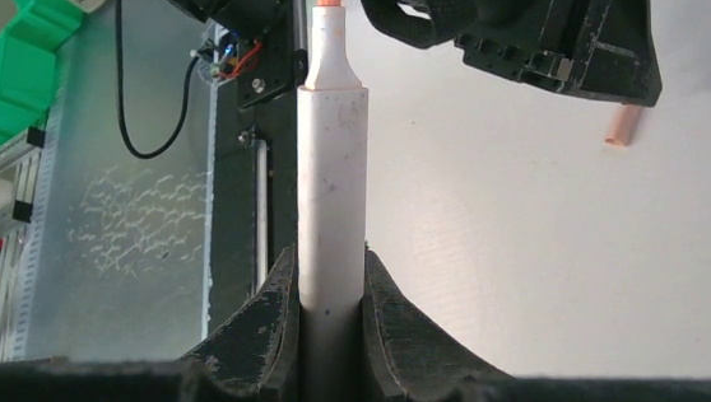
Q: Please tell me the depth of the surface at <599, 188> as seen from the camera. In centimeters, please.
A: 34.3 cm, roughly.
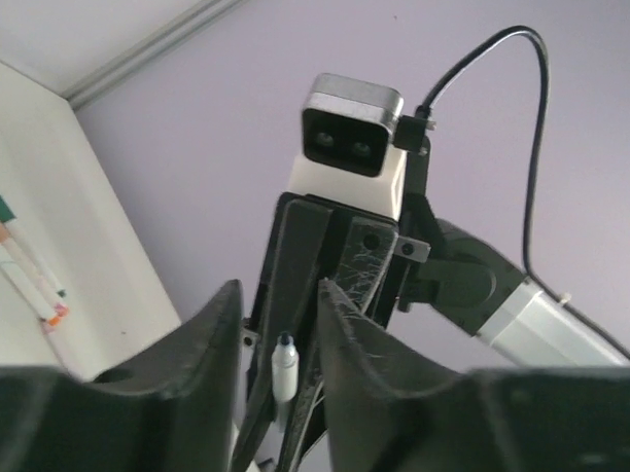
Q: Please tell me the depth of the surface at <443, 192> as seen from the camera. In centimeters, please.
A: 73.5 cm, roughly.
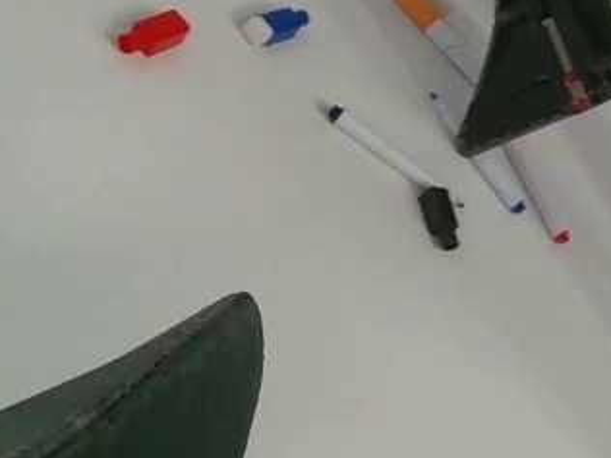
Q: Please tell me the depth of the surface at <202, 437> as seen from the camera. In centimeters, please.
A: 12.7 cm, roughly.
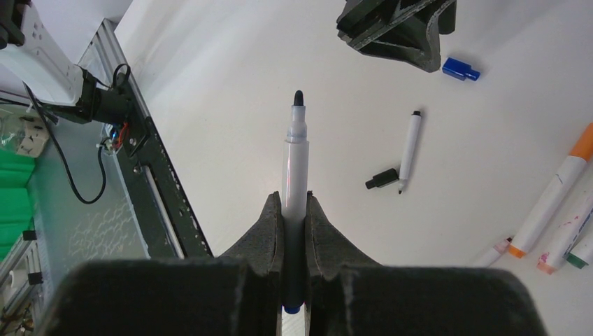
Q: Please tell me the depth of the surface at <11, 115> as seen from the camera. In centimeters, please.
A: 76.7 cm, roughly.
